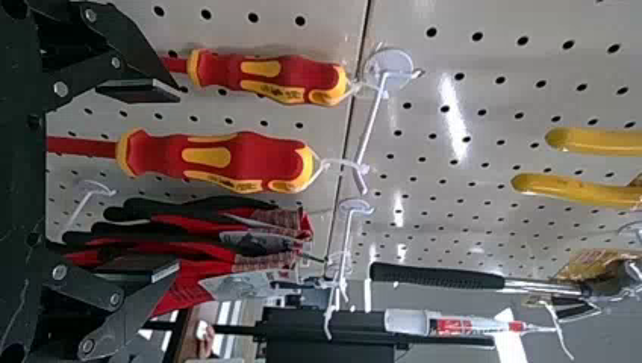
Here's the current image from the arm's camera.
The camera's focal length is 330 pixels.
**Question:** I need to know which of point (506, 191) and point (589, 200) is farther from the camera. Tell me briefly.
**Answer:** Point (506, 191), by depth.

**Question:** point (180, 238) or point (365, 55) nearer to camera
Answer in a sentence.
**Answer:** The nearer one is point (365, 55).

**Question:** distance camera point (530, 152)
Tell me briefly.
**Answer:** 11.1 in.

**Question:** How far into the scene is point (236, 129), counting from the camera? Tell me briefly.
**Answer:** Approximately 10.8 in.

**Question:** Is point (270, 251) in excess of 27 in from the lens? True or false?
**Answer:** False

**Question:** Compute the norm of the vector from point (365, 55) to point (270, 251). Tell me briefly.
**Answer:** Around 7.6 in, point to point.

